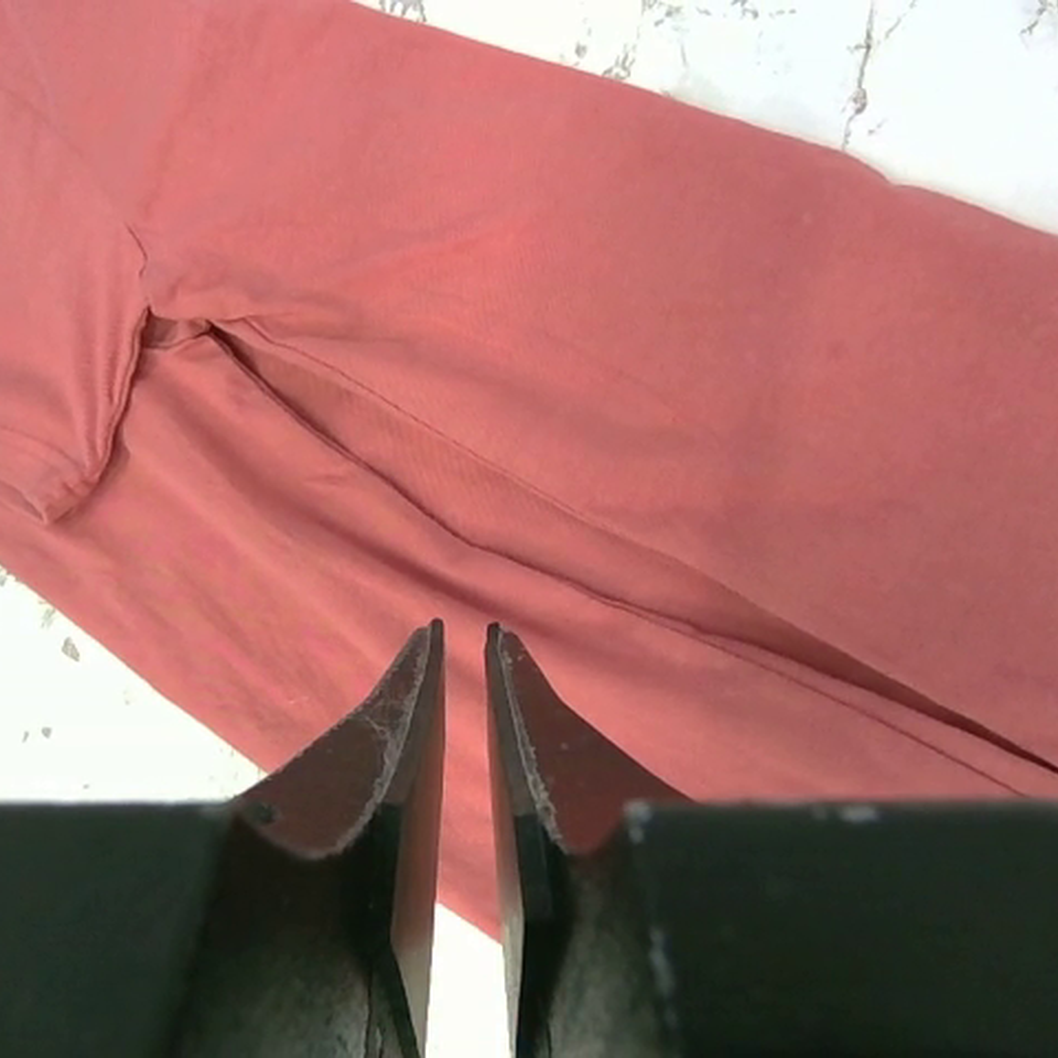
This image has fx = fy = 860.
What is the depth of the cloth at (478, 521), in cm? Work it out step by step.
Physical size ≈ 27.9 cm
Endpoints: (478, 45), (478, 920)
Apparent size = 920 - 45 = 875 px
Distance from the camera = focal length * physical size / apparent size = 860 * 27.9 / 875 = 27.4 cm
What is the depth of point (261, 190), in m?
0.305
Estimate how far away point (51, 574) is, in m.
0.331
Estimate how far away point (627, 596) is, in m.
0.255
